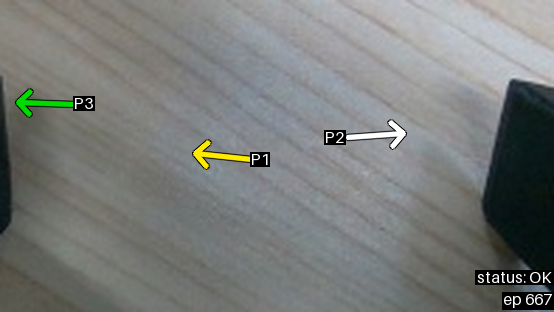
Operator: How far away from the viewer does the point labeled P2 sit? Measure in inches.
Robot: 4
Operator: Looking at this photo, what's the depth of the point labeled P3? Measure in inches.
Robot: 4
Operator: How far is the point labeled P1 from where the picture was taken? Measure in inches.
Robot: 4
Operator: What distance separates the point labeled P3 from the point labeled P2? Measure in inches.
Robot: 3
